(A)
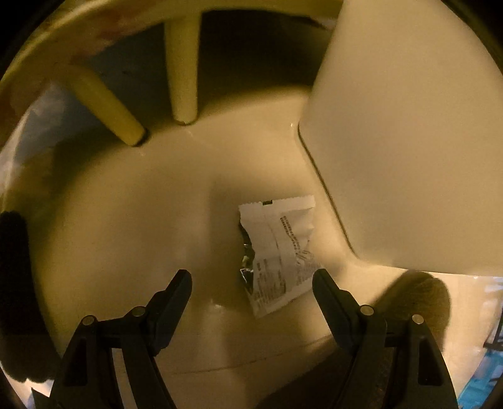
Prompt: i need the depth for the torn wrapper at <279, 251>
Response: 0.156 m

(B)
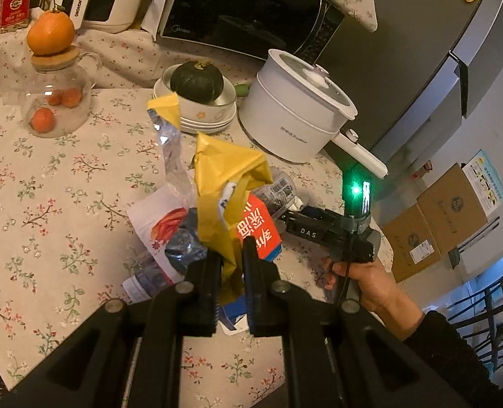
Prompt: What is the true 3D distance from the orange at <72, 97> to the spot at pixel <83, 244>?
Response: 0.249 m

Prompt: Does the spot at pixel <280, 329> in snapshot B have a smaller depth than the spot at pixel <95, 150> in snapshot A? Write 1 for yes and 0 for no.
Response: 1

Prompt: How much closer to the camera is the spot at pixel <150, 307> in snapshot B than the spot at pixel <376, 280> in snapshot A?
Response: 0.098 m

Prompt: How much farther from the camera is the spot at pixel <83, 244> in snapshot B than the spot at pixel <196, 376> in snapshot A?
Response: 0.069 m

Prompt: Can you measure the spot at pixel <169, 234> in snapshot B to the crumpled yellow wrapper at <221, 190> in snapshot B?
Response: 0.133 m

